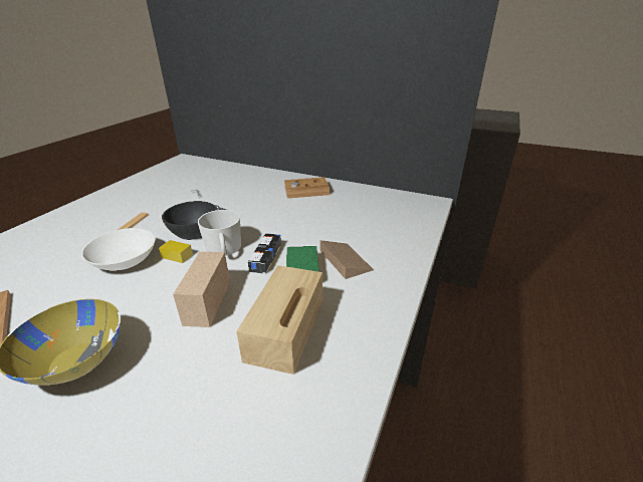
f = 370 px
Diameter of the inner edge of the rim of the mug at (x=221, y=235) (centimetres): 9
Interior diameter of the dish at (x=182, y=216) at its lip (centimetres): 12
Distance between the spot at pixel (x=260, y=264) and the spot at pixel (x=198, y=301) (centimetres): 18
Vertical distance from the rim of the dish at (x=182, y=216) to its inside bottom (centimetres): 5
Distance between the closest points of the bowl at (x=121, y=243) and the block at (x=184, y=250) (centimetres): 1
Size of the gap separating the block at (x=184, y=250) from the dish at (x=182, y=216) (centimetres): 3
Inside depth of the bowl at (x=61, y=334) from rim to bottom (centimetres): 6
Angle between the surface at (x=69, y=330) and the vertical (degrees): 41
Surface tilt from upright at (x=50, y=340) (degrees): 42
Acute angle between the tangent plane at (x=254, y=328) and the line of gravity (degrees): 89
